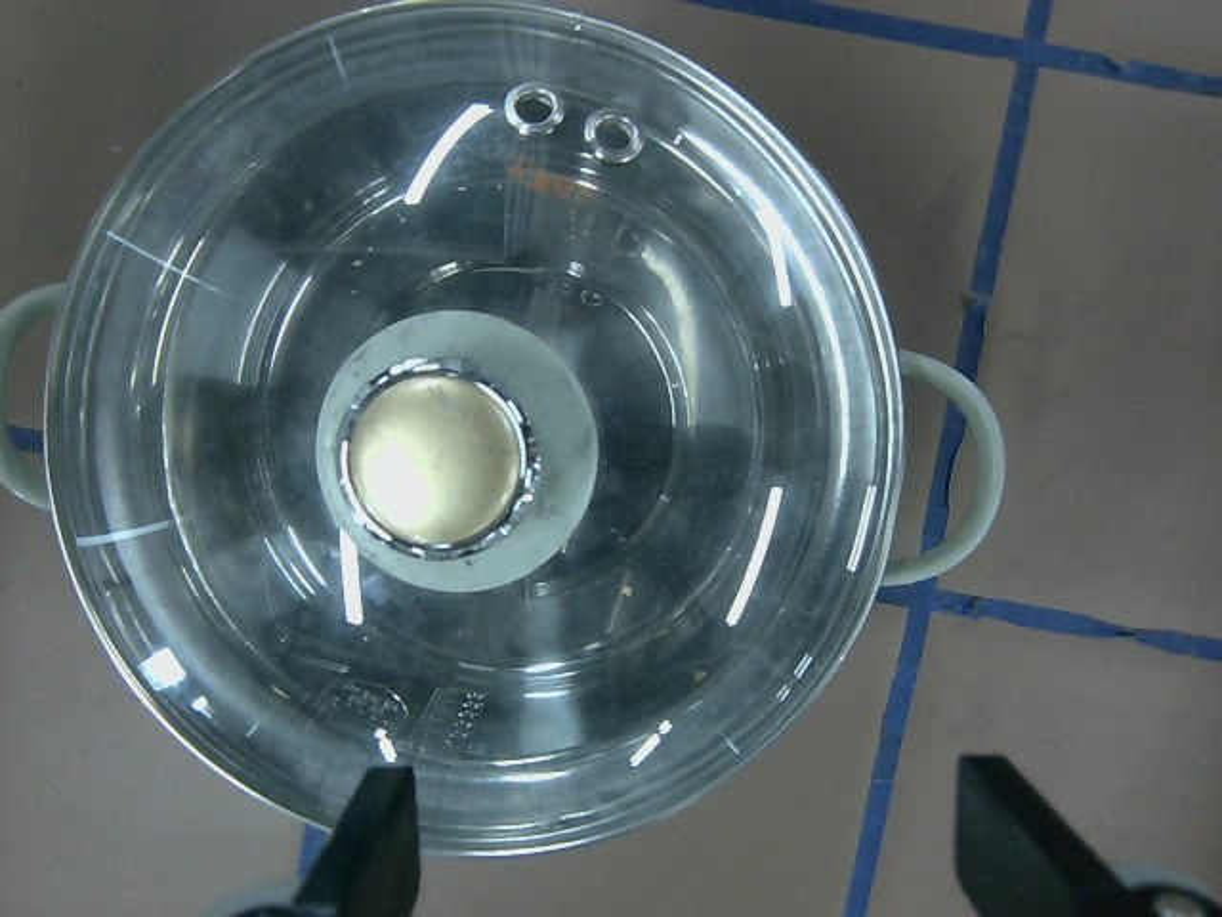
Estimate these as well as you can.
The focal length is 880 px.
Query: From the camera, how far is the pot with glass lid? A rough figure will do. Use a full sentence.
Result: The picture puts the pot with glass lid at a depth of 8 inches.
